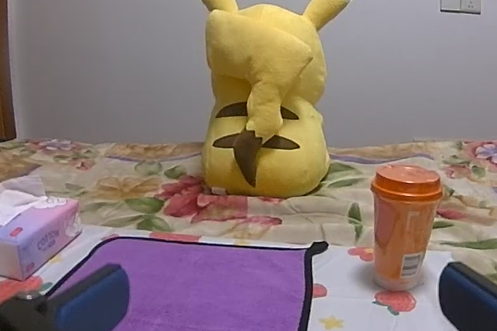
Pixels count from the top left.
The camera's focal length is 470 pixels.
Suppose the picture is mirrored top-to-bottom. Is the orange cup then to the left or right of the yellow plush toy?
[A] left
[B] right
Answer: B
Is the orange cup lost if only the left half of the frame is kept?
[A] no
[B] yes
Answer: B
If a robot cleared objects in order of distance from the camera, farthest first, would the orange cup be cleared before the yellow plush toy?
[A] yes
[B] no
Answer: B
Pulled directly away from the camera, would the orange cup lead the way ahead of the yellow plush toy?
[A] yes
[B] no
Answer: B
